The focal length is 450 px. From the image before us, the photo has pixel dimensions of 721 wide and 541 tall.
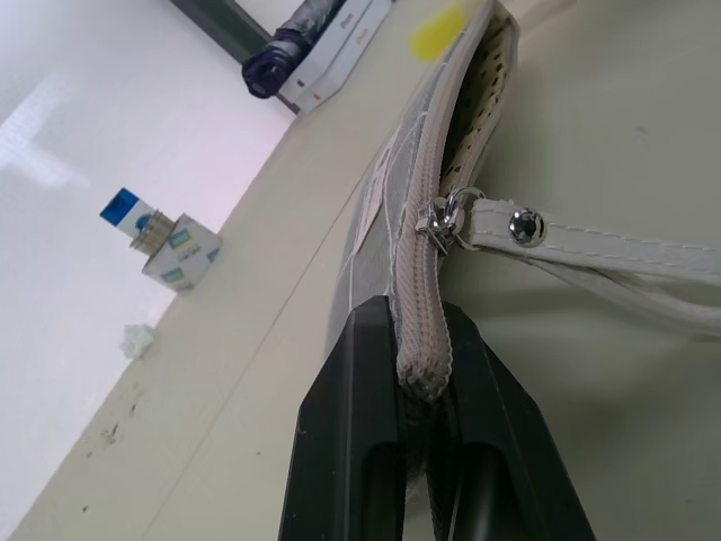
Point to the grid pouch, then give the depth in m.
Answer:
(383, 215), 0.122 m

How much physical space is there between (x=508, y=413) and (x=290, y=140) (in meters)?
0.626

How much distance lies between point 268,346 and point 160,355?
26.2 centimetres

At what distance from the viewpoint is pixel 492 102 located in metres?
0.130

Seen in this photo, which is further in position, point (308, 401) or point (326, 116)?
point (326, 116)

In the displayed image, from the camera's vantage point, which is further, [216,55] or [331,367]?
[216,55]

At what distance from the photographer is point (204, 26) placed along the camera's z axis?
84.9cm

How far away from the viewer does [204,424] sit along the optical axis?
303 mm

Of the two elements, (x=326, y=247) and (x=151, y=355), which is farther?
(x=151, y=355)

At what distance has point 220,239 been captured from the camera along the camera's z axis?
0.573m

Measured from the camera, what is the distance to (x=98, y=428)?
1.728 feet

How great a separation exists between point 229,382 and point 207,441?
0.041m

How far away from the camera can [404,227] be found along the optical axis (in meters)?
0.086

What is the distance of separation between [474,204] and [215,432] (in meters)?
0.258

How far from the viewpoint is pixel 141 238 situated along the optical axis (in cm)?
50.3

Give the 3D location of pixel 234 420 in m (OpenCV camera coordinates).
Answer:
(-0.077, 0.092, 0.275)

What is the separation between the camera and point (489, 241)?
0.084 metres

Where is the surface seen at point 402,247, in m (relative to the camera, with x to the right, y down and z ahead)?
(0.008, -0.004, 0.082)
